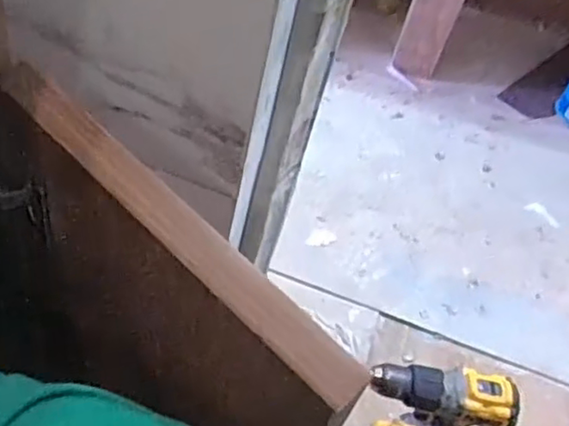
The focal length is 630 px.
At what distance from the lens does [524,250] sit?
1322mm

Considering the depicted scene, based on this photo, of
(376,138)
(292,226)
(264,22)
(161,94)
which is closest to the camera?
(264,22)

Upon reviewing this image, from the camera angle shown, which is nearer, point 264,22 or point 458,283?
point 264,22

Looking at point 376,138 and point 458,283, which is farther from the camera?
point 376,138

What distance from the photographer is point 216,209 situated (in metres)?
0.53

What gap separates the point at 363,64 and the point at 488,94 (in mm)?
337

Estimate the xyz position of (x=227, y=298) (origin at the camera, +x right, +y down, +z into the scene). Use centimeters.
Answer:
(-2.7, 3.9, 28.5)

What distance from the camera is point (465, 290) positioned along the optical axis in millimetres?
1230

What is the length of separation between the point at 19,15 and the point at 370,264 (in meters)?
0.88

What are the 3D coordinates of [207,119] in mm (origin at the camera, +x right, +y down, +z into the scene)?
(-59, -70, 472)

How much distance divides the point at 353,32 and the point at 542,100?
509 millimetres

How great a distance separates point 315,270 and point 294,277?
0.162ft

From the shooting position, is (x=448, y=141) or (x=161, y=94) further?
(x=448, y=141)

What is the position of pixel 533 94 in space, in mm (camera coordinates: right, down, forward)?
(620, -297, 1699)

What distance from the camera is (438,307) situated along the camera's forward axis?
1.19 meters

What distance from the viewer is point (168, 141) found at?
1.620 ft

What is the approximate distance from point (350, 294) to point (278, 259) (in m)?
0.14

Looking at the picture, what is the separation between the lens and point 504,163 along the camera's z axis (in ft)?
5.01

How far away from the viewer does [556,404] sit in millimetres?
1084

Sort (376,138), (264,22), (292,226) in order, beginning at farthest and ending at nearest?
(376,138) → (292,226) → (264,22)

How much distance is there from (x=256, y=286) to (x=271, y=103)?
9.87 inches

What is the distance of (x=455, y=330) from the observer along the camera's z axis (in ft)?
3.85

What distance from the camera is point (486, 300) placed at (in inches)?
48.27
